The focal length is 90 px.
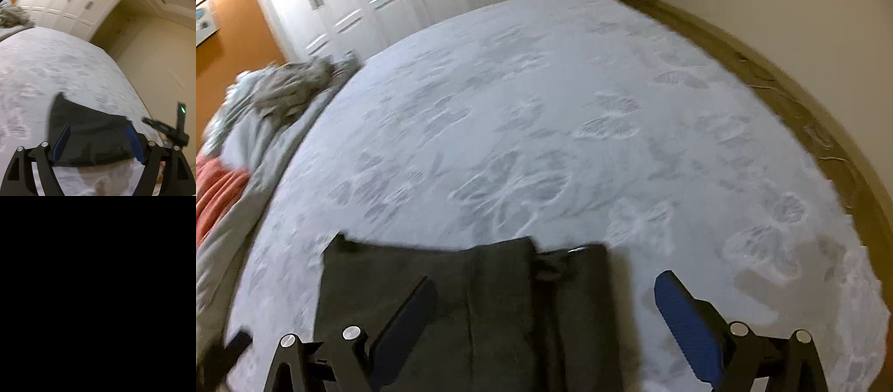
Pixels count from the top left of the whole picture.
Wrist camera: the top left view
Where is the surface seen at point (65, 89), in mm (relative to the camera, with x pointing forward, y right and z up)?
(345, -127, 35)

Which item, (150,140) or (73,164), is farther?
(150,140)

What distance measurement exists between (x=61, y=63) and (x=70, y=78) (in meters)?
0.136

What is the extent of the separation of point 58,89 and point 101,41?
4.076 meters

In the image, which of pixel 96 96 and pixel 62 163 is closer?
pixel 62 163

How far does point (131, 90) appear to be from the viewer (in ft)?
2.429

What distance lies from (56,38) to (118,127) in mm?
968

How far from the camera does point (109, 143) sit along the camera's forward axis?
270 mm

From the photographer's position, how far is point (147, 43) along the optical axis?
1.916 metres

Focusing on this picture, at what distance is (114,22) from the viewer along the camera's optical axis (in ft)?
9.753

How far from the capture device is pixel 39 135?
182mm

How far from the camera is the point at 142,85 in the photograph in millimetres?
1968

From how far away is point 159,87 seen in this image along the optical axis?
158.3 cm

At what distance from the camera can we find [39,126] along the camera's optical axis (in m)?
0.197

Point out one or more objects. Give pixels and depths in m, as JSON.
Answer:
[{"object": "cream wall", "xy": [166, 67], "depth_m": 1.476}]

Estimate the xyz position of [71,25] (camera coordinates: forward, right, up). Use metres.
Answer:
(1.467, -0.558, 1.513)

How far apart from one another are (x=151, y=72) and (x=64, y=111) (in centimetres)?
208.0

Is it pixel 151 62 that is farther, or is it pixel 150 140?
pixel 151 62
